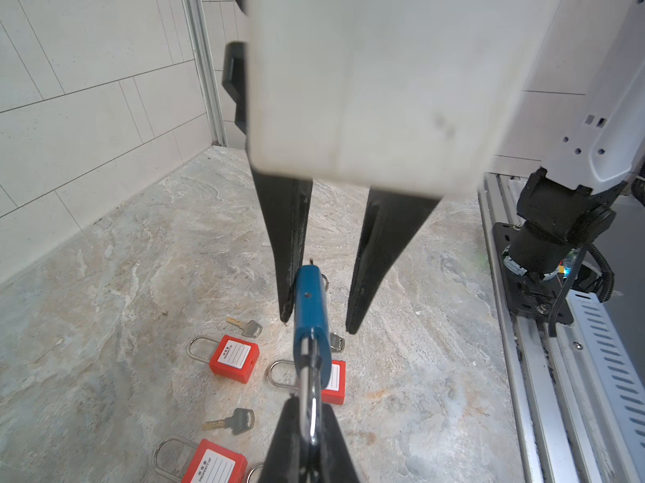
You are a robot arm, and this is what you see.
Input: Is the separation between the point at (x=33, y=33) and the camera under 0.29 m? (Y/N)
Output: N
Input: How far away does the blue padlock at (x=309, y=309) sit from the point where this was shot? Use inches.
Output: about 3.9 in
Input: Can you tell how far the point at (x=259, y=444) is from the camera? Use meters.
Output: about 0.255 m
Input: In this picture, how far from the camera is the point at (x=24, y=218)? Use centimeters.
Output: about 42.4 cm
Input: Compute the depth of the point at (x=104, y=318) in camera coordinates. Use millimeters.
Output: about 352 mm
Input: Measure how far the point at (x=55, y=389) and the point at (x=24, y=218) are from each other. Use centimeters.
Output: about 31.8 cm
